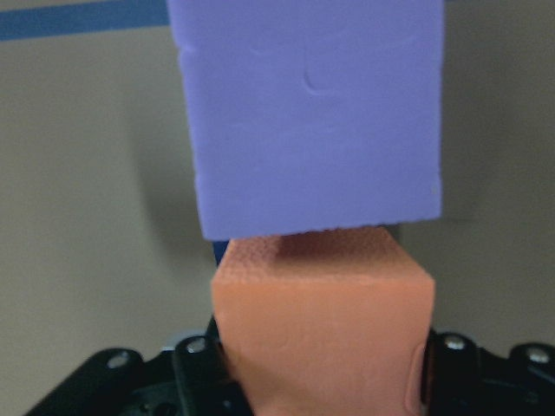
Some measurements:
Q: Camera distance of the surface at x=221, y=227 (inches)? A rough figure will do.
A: 4 inches.
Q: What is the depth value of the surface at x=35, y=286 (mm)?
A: 171 millimetres.
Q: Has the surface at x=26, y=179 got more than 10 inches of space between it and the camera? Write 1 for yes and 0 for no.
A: 0
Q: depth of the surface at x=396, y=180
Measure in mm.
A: 94 millimetres.
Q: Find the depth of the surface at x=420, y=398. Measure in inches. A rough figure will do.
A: 3 inches.
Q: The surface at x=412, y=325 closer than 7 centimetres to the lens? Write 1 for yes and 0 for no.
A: 0
